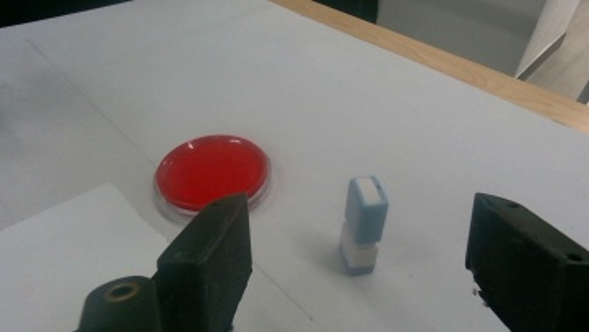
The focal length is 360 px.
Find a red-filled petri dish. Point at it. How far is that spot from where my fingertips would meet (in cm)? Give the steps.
Where the fingertips would meet: pixel (355, 225), depth ≈ 11.2 cm
Red-filled petri dish: pixel (215, 167), depth ≈ 25.3 cm
Forward = object depth - fingertip depth = 25.3 - 11.2 = 14.1 cm
Right of the fingertips ≈ -8.8 cm
Down from the fingertips ≈ -3.0 cm
Total distance = sqrt(forward^2 + right^2 + down^2) = sqrt(14.1^2 + (-8.8)^2 + (-3.0)^2) = 16.9 cm
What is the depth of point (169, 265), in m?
0.07
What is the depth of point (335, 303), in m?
0.20
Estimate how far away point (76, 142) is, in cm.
28.7
